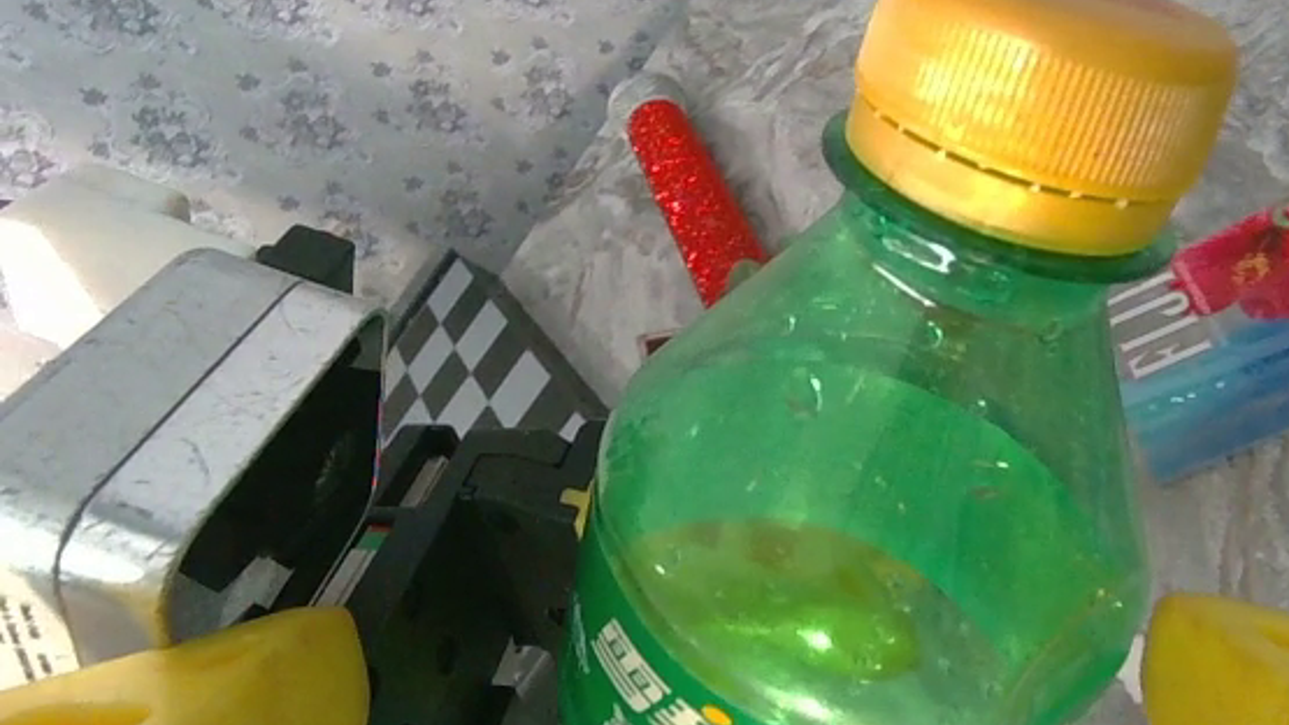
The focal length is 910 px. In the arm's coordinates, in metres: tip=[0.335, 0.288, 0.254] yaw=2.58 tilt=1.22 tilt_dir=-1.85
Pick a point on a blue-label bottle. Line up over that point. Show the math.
Blue-label bottle: pixel (1266, 345)
Spot straight below the gripper: (756, 644)
Gap right in the image ~ 0.045 m
Gap up in the image ~ 0.115 m
Image right, in the arm's axes = (cos(yaw), sin(yaw)) = (cos(2.58), sin(2.58)) = (-0.846, 0.533)
Image up, in the arm's axes = (-sin(yaw), cos(yaw)) = (-0.533, -0.846)
Move = gap right * image right + gap up * image up = 0.045 * (-0.846, 0.533) + 0.115 * (-0.533, -0.846) = (-0.099, -0.073) m
Target = tip + move = (0.335, 0.288) + (-0.099, -0.073) = (0.236, 0.215) m
Distance to move = sqrt((-0.099)**2 + (-0.073)**2) = 0.123 m
Lined up to begin with (within 0.02 m)? 0.123 >= 0.02, so no
